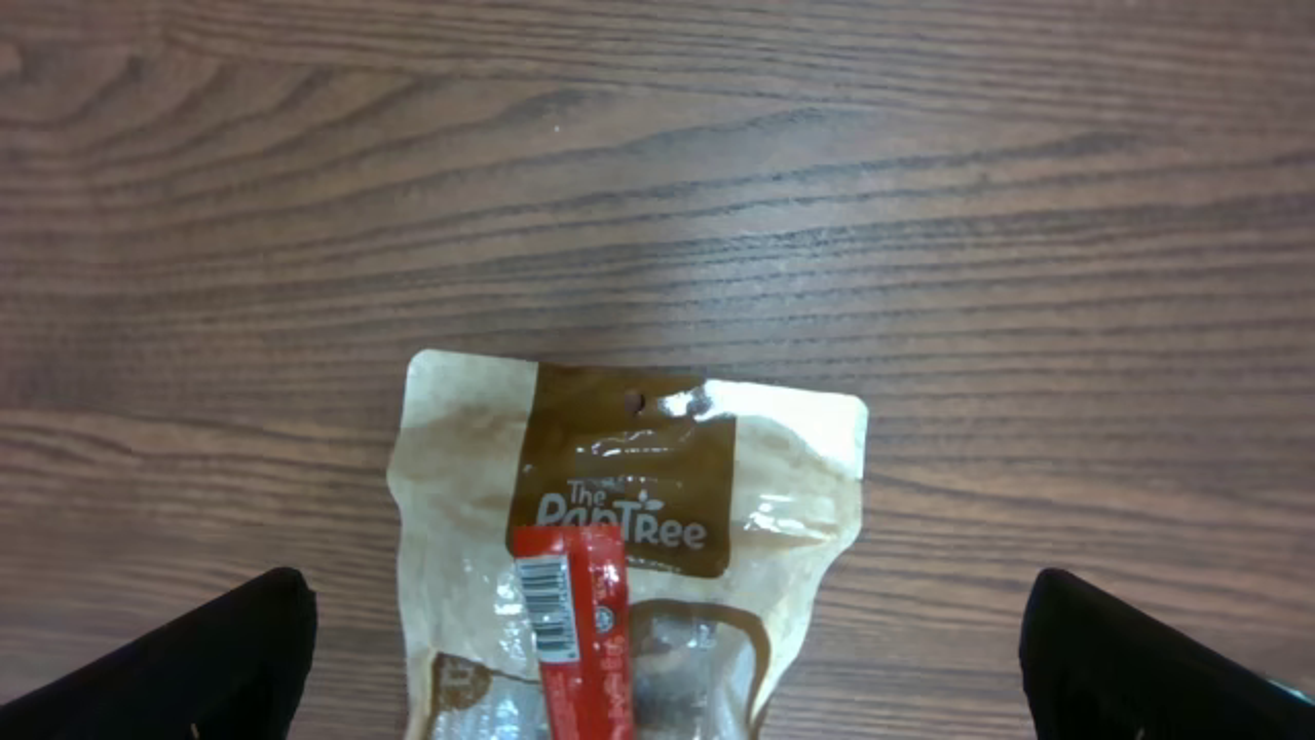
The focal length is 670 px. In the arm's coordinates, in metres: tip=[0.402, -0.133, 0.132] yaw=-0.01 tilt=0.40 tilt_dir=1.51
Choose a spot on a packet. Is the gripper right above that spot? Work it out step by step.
Packet: pixel (705, 463)
Where the gripper would land: (648, 451)
Gap right in the image ≈ 0.019 m
Gap up in the image ≈ -0.005 m
Image right, in the arm's axes = (cos(yaw), sin(yaw)) = (cos(-0.01), sin(-0.01)) = (1.000, -0.010)
Image up, in the arm's axes = (-sin(yaw), cos(yaw)) = (0.010, 1.000)
Move = gap right × image right + gap up × image up = 0.019 × (1.000, -0.010) + (-0.005) × (0.010, 1.000) = (0.019, -0.005) m
Goal = tip + move = (0.402, -0.133) + (0.019, -0.005) = (0.421, -0.138) m
Distance to move = √(0.019² + (-0.005)²) = 0.01965 m
Lined up (within 0.02 m)? 0.01965 < 0.02, so yes
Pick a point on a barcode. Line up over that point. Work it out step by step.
Barcode: pixel (545, 576)
Where the gripper would land: (648, 451)
Gap right in the image ≈ -0.031 m
Gap up in the image ≈ -0.035 m
Image right, in the arm's axes = (cos(yaw), sin(yaw)) = (cos(-0.01), sin(-0.01)) = (1.000, -0.010)
Image up, in the arm's axes = (-sin(yaw), cos(yaw)) = (0.010, 1.000)
Move = gap right × image right + gap up × image up = -0.031 × (1.000, -0.010) + (-0.035) × (0.010, 1.000) = (-0.031, -0.035) m
Goal = tip + move = (0.402, -0.133) + (-0.031, -0.035) = (0.371, -0.168) m
Distance to move = √((-0.031)² + (-0.035)²) = 0.047 m
Lined up before moving (within 0.02 m)? 0.047 ≥ 0.02, so no
